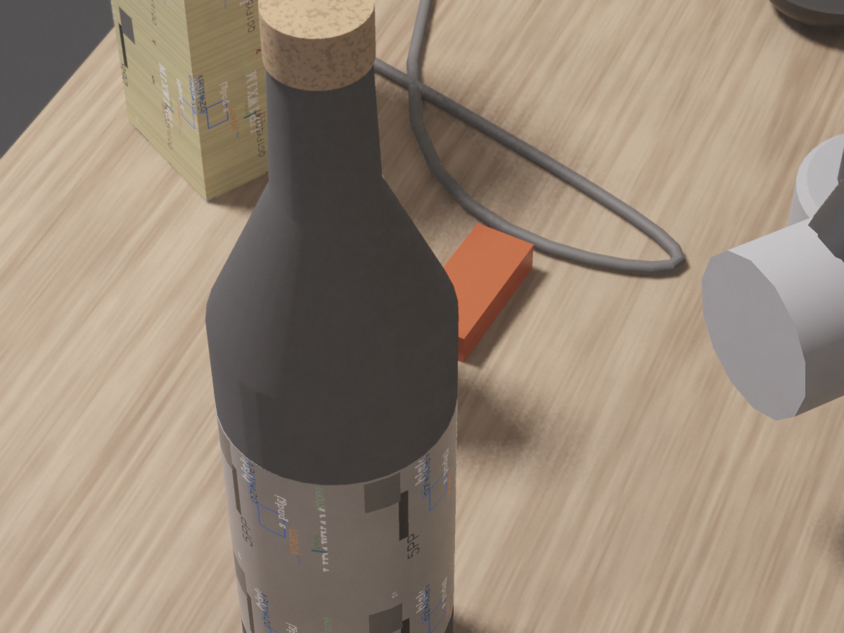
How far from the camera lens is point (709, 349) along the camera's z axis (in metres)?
0.822

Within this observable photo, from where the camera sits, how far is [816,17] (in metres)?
0.946

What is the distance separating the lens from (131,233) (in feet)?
2.856

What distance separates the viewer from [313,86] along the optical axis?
1.635ft

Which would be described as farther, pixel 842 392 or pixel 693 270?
pixel 693 270

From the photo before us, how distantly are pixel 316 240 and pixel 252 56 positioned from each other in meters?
0.326

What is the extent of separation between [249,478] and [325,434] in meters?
0.043

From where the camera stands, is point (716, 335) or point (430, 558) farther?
point (716, 335)

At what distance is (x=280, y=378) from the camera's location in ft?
1.818

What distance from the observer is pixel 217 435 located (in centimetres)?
78.9

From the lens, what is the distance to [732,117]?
3.032 ft

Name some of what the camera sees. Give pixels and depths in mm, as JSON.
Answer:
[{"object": "bottle", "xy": [334, 359], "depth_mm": 549}]

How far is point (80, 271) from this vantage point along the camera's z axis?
854mm

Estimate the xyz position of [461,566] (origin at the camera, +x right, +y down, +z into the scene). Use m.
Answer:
(0.015, 0.096, 0.744)

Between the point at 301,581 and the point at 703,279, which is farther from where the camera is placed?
the point at 703,279

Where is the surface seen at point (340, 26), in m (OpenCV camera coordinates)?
(-0.021, -0.073, 0.490)

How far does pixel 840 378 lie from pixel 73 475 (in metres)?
0.307

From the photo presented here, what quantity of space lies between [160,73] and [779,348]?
0.331m
